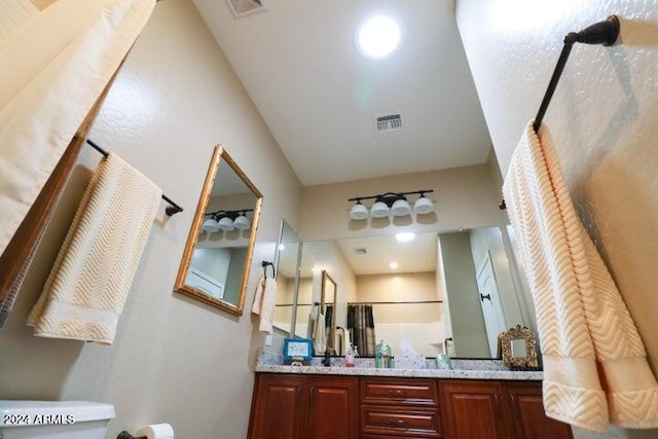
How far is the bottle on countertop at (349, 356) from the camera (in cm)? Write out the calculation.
Endpoints: (350, 343), (349, 367)
Real size ≈ 18.6 cm
Size in pixels = √((350 − 349)² + (367 − 343)²) = 24 px
Focal length ≈ 300 px
Depth = focal length × real size ÷ size in pixels = 300 × 18.6 ÷ 24 = 232.5 cm
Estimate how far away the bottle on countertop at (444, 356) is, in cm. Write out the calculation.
Endpoints: (443, 346), (446, 369)
Real size ≈ 17.1 cm
Size in pixels = √((446 − 443)² + (369 − 346)²) = 23 px
Depth = focal length × real size ÷ size in pixels = 300 × 17.1 ÷ 23 = 223.0 cm
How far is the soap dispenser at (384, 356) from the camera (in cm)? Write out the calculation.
Endpoints: (383, 340), (383, 368)
Real size ≈ 20.8 cm
Size in pixels = 368 − 340 = 28 px
Depth = focal length × real size ÷ size in pixels = 300 × 20.8 ÷ 28 = 222.9 cm
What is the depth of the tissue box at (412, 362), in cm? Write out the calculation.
Endpoints: (393, 362), (426, 361)
Real size ≈ 25.5 cm
Size in pixels = √((426 − 393)² + (362 − 361)²) = 33 px
Depth = focal length × real size ÷ size in pixels = 300 × 25.5 ÷ 33 = 231.8 cm
